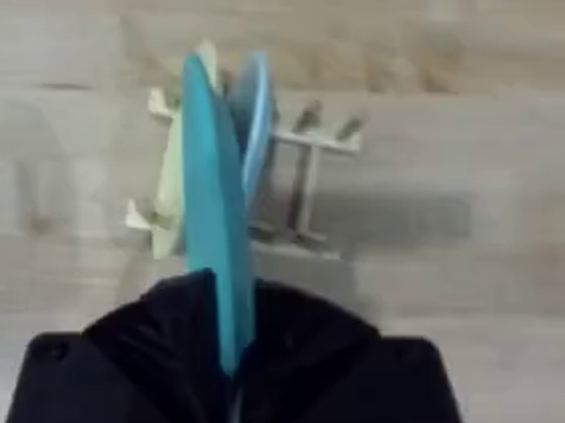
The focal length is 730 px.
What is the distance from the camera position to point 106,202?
1.404 ft

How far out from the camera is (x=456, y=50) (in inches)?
18.23

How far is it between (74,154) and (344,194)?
16.3cm

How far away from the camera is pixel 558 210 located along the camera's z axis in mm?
463

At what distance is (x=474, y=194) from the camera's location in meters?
0.457

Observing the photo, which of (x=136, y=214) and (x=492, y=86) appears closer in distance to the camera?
(x=136, y=214)

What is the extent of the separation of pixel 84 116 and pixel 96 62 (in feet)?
0.110

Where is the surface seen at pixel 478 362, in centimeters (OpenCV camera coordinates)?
(11.7, 9.2, 44.9)

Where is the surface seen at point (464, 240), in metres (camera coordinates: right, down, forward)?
(0.109, 0.018, 0.454)

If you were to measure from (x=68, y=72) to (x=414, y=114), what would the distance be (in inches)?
8.28

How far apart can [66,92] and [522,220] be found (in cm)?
28.6

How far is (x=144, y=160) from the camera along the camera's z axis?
43.3 centimetres

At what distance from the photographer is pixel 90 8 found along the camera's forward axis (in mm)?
436

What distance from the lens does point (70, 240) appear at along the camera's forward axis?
0.424 metres

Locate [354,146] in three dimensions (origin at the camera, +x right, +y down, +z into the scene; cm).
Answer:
(4.2, -3.9, 44.4)

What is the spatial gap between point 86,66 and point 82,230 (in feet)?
0.323

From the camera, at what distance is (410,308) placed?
0.446 m

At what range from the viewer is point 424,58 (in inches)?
18.10

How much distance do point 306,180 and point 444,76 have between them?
10.7 centimetres

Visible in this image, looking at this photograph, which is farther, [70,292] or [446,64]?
[446,64]
